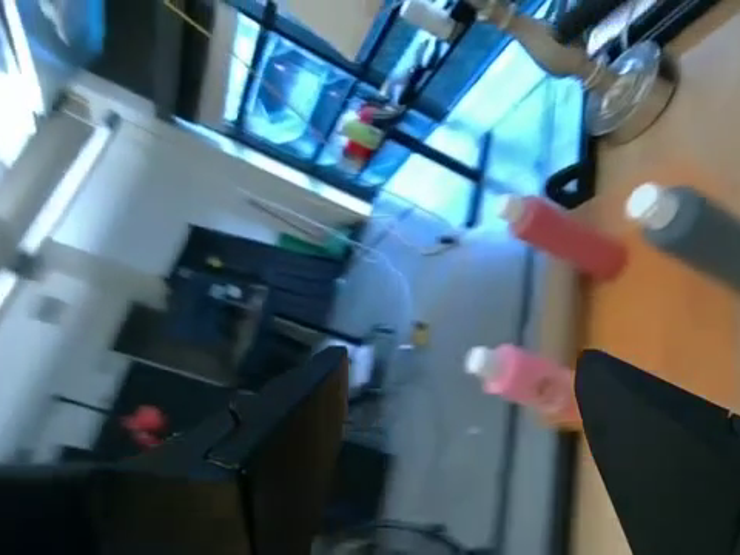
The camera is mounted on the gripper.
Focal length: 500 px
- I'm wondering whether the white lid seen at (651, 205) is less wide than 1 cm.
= no
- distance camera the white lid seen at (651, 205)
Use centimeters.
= 34.3
